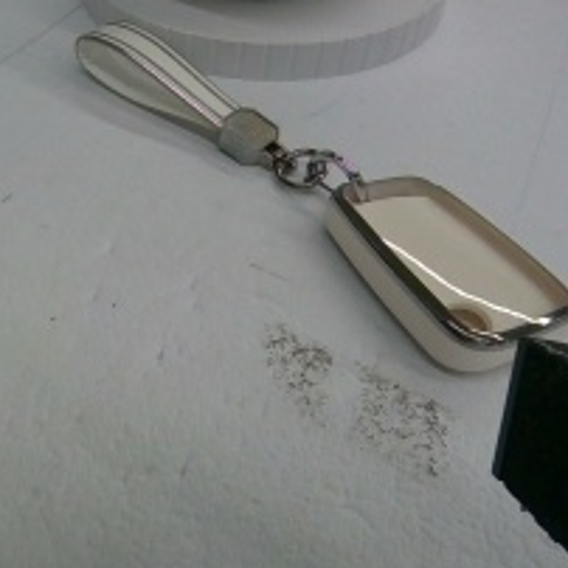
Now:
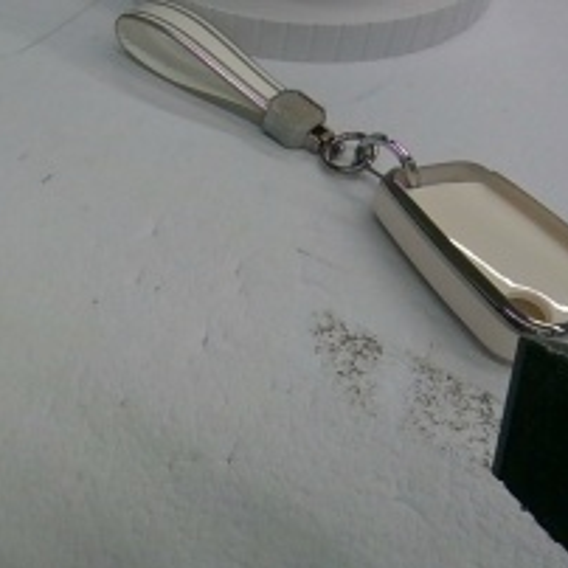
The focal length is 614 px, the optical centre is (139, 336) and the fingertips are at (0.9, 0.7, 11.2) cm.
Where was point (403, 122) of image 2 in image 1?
[354, 138]
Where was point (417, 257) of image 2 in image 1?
[366, 270]
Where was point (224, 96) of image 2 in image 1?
[181, 115]
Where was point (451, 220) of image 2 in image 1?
[397, 233]
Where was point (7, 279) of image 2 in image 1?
out of view
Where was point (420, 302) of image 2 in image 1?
[368, 313]
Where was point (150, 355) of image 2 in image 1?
[106, 371]
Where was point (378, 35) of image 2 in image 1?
[330, 53]
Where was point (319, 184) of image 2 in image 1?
[272, 199]
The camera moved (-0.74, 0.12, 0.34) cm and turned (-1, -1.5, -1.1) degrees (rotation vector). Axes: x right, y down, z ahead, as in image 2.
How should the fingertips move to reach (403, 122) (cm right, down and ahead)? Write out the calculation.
Same point in image 1: (354, 138)
Lens distortion: small
With the camera's turn undone = (354, 138) rotated by (1, 1.5, 1.1) degrees = (377, 129)
Parallax in x = 377 - 403 = -26 px
Pixels from centre = 377 - 139 = 238 px
Depth = (focal length * move right - pixels from centre * move ahead) / parallax = (614 * (-0.74) - 238 * 0.34) / (-26) = (-454.36 - 80.92) / (-26) = -535.28 / (-26) = 20.6 cm
Right of the camera = (x - centre x) * depth / focal length = (403 - 139) * 20.6 / 614 = 8.9 cm
Down from the camera = (y - centre y) * depth / focal length = (122 - 336) * 20.6 / 614 = -7.2 cm
Offset = (right, down, depth) - fingertips = (8.9, -7.2, 20.6) - (0.9, 0.7, 11.2) = (8.0, -7.9, 9.4) cm
Is that point where the fingertips would close? no
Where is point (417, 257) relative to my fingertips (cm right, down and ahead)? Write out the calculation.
Same point in image 1: (366, 270)
Lens distortion: small
With the camera's turn undone = (366, 270) rotated by (1, 1.5, 1.1) degrees = (386, 263)
Parallax in x = 386 - 417 = -31 px
Pixels from centre = 386 - 139 = 247 px
Depth = (focal length * move right - pixels from centre * move ahead) / parallax = (614 * (-0.74) - 247 * 0.34) / (-31) = (-454.36 - 83.98) / (-31) = -538.34 / (-31) = 17.4 cm
Right of the camera = (x - centre x) * depth / focal length = (417 - 139) * 17.4 / 614 = 7.9 cm
Down from the camera = (y - centre y) * depth / focal length = (257 - 336) * 17.4 / 614 = -2.2 cm
Offset = (right, down, depth) - fingertips = (7.9, -2.2, 17.4) - (0.9, 0.7, 11.2) = (7.0, -2.9, 6.2) cm
Is that point where the fingertips would close? no
